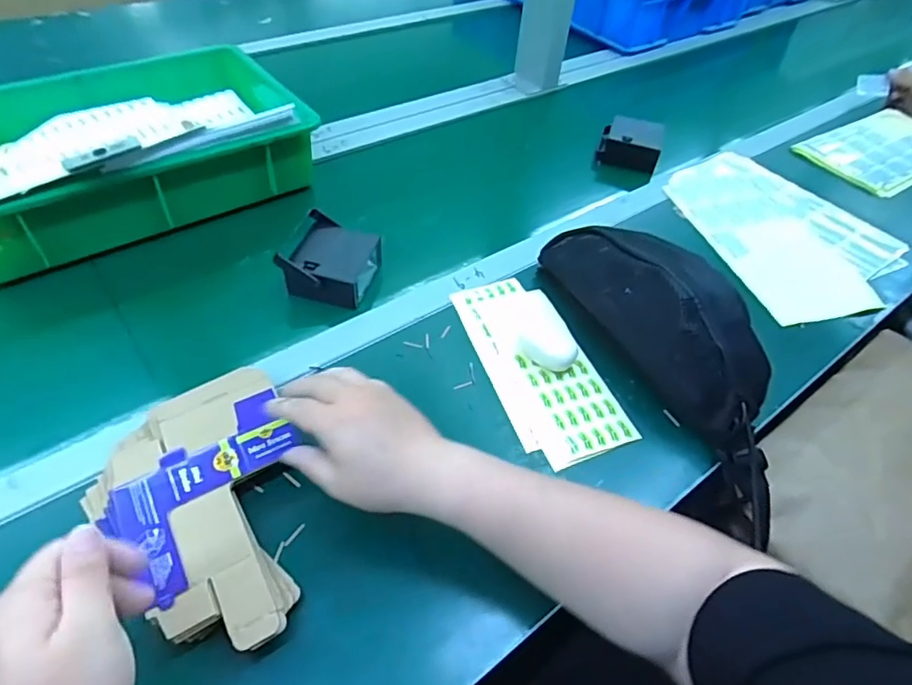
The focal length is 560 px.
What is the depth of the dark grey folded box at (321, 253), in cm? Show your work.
Endpoints: (274, 255), (365, 295)
Actual size ~ 11.0 cm
Size in the image = sqrt((365 - 274)**2 + (295 - 255)**2) = 99 px
Depth = focal length * actual size / size in the image = 560 * 11.0 / 99 = 62.2 cm
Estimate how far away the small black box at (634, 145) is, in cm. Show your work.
Endpoints: (600, 138), (661, 152)
Actual size ~ 9.4 cm
Size in the image = sqrt((661 - 600)**2 + (152 - 138)**2) = 63 px
Depth = focal length * actual size / size in the image = 560 * 9.4 / 63 = 83.6 cm
